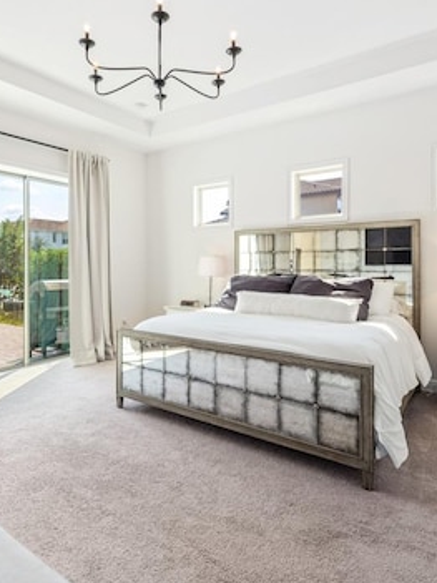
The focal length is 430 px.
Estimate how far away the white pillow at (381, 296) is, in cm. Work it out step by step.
Endpoints: (383, 279), (383, 316)
Actual size ≈ 34.0 cm
Size in the image = 316 - 279 = 37 px
Depth = focal length · actual size / size in the image = 430 · 34.0 / 37 = 395.1 cm
